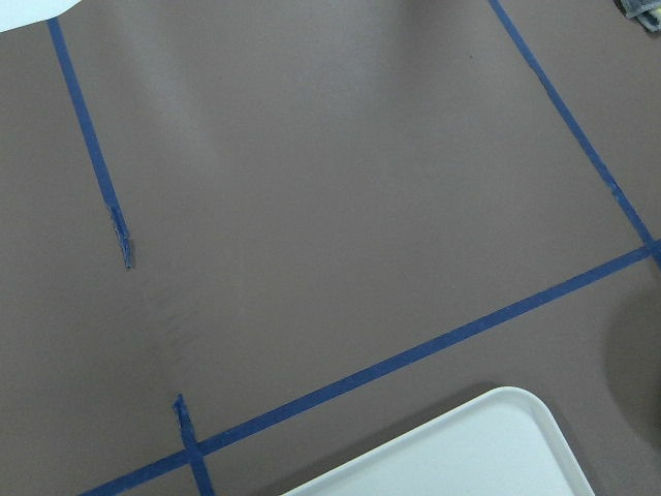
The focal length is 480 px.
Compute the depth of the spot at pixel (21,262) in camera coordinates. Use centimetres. 37.1 cm
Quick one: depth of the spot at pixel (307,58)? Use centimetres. 44.1 cm
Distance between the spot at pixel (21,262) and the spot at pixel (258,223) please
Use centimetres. 18.5 cm
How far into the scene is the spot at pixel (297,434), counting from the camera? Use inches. 13.7 in
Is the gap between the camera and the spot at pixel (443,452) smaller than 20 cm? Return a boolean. False
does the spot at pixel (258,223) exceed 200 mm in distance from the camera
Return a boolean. True
